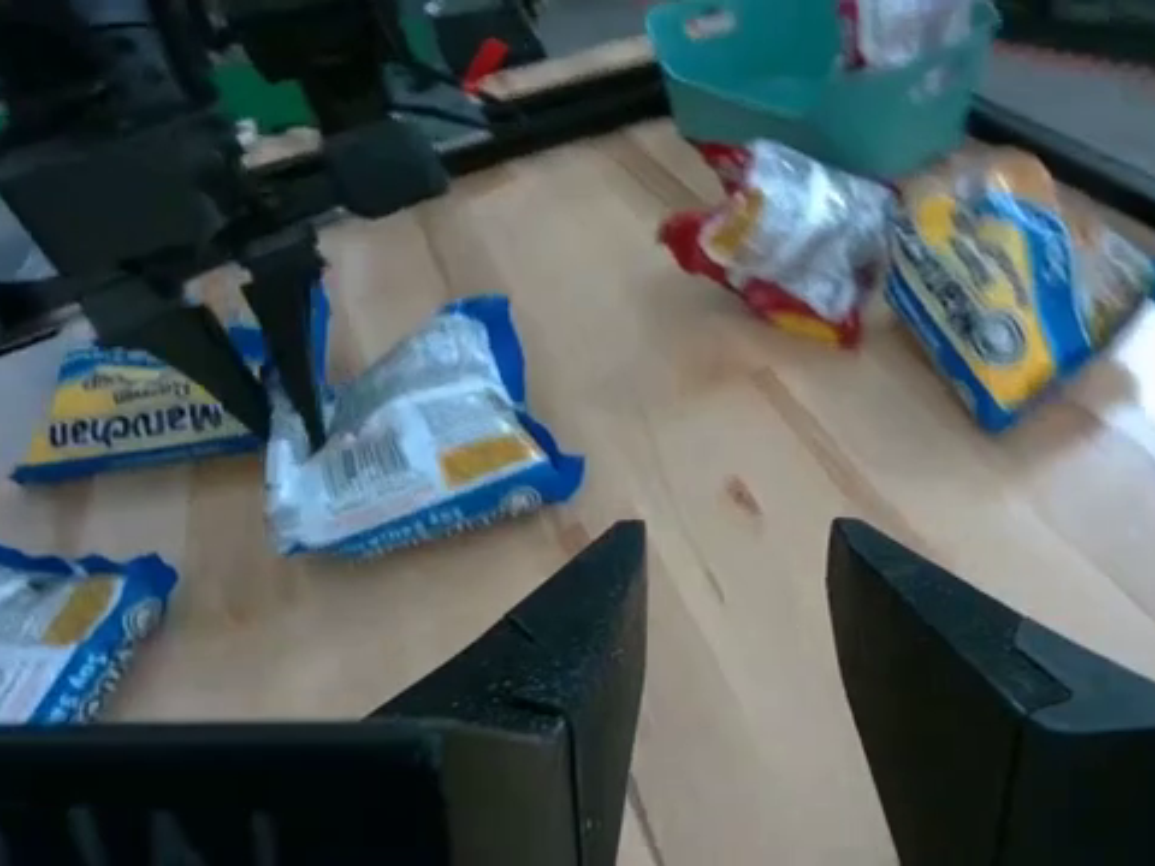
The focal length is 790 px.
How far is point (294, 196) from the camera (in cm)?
28.4
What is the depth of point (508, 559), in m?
0.302
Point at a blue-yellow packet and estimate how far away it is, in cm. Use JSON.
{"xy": [1019, 287], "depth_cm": 31.3}
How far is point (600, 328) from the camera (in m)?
0.404
